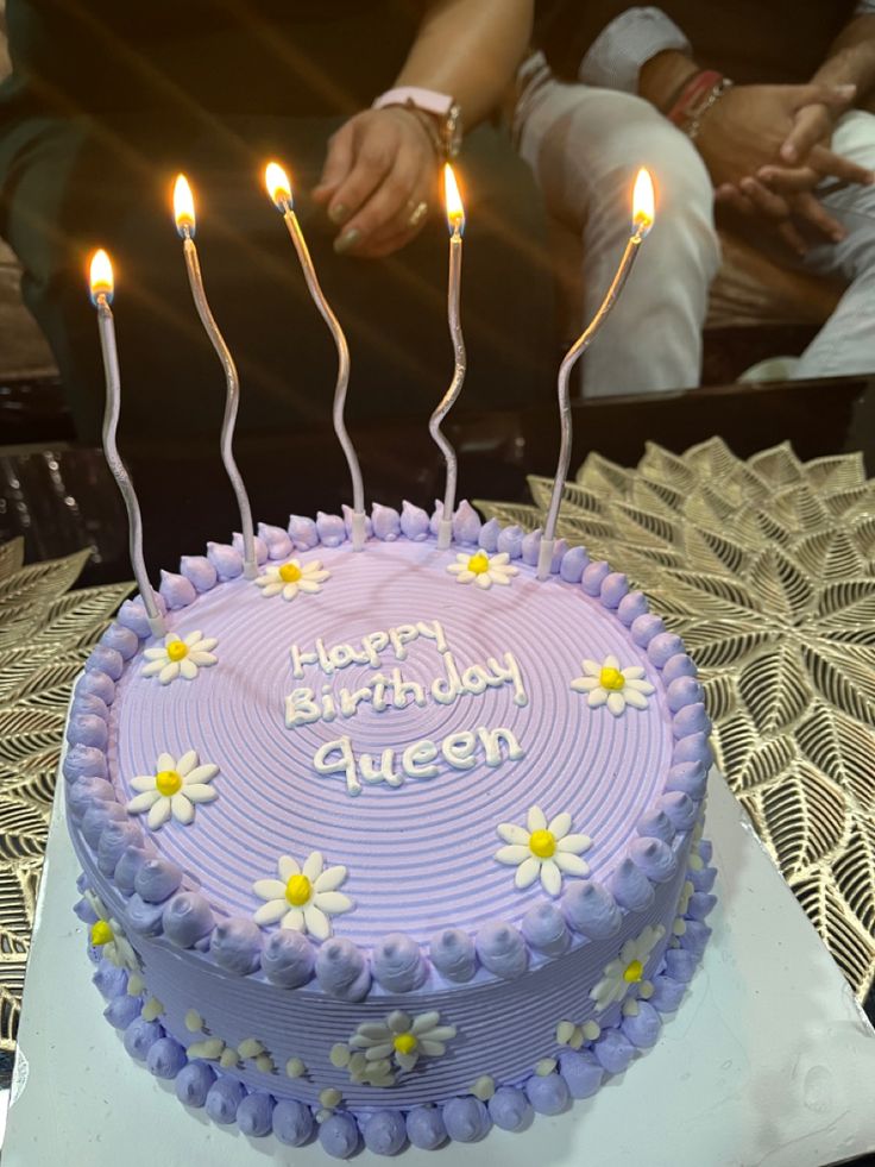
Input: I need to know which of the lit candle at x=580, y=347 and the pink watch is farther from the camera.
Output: The pink watch
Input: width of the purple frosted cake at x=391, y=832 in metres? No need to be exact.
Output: About 0.23 metres
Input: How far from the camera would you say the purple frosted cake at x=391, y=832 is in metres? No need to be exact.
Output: About 0.49 metres
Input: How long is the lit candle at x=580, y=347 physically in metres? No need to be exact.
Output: About 0.16 metres
